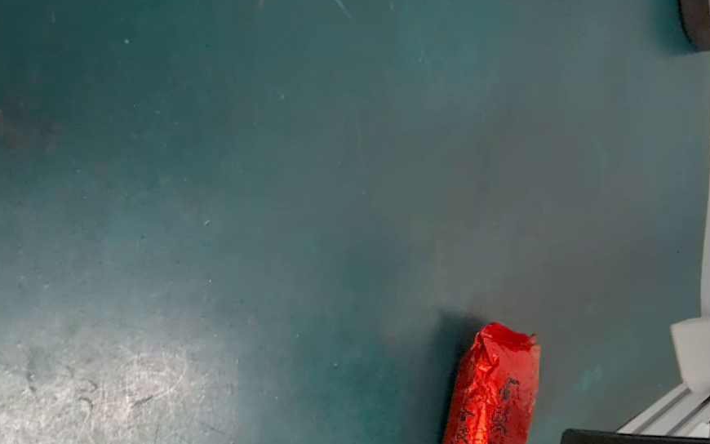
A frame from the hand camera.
Distance from camera to the spot at pixel <709, 1> minus distance to the spot at pixel <407, 320>: what is it (millimetres)? Tell me briefly.
Depth difference is 191 mm.
Which has the lower depth value, the spot at pixel <553, 232> or the spot at pixel <406, 414>? Tell me briefly.
The spot at pixel <406, 414>, I think.
What's the distance to the spot at pixel <389, 318> from the camera position (millimetres)? Tell me briefly.
It's 295 mm away.
Work out how far the spot at pixel <671, 131> is from the camera's viewpoint. Answer in millimetres. Tell me briefly.
526 mm, roughly.
Depth of the spot at pixel <435, 126> from the viewer (millimetres)? Tell me briefly.
It's about 308 mm away.
